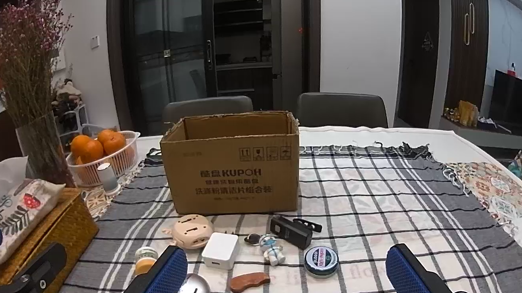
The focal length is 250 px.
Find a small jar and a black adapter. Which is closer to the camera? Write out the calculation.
Small jar: pixel (146, 259), depth ≈ 29.2 cm
Black adapter: pixel (292, 230), depth ≈ 37.2 cm
Depths: 29.2 < 37.2
Answer: small jar
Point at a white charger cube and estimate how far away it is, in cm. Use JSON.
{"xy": [221, 250], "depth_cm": 33.9}
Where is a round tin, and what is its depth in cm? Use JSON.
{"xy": [321, 261], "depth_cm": 32.6}
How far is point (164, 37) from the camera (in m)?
1.43
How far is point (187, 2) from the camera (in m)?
1.31
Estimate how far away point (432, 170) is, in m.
0.58
